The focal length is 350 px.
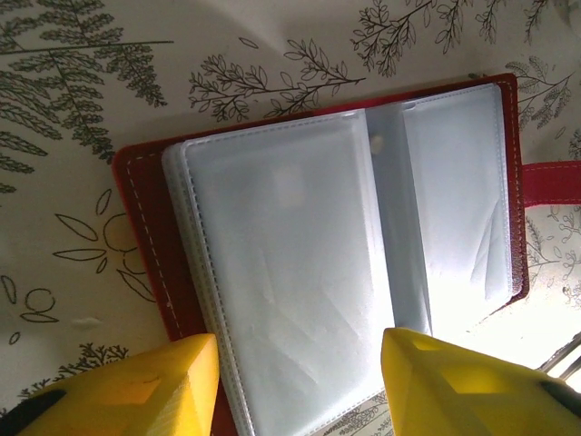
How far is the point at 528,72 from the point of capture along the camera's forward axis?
0.538 feet

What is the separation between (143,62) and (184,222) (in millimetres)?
42

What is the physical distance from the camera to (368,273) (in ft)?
0.37

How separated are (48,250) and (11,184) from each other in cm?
1.7

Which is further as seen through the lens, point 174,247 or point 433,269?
point 433,269

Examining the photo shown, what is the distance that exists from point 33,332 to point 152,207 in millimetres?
41

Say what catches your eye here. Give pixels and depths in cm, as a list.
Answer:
- open card holder (290, 236): 9.8 cm

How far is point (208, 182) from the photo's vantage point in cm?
8.4

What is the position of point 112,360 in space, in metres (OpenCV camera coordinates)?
(-0.048, 0.037, 0.093)

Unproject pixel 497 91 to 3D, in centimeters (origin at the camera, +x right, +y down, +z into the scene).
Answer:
(8.2, -5.1, 14.1)

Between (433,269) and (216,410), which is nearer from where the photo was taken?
(216,410)

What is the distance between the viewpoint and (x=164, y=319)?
0.09m

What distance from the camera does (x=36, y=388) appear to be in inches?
3.36

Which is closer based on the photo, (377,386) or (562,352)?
(377,386)

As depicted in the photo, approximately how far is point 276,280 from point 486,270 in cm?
10.1

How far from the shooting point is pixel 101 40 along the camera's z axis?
0.08 meters

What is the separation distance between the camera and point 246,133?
88 millimetres

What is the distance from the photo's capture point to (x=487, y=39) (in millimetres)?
147
